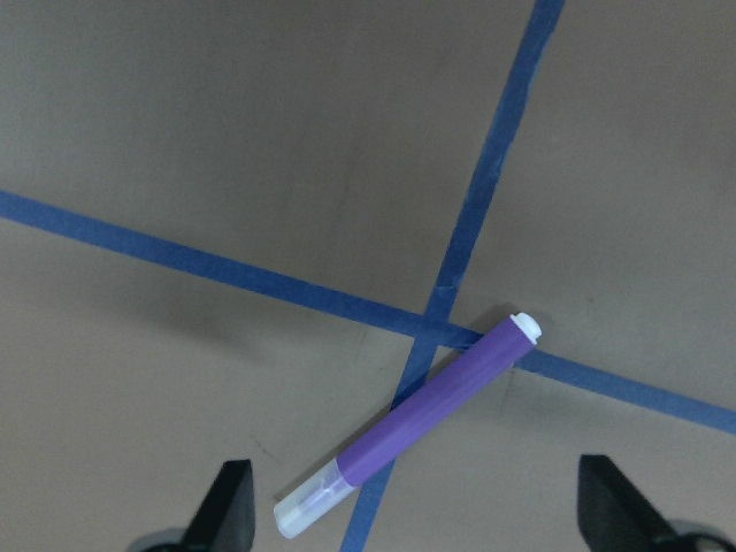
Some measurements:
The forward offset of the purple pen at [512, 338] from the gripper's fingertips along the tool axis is 1.8 inches.
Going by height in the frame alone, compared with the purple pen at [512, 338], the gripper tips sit lower.
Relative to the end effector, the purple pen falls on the right.
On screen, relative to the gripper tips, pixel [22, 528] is lower.
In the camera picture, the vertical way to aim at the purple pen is up.
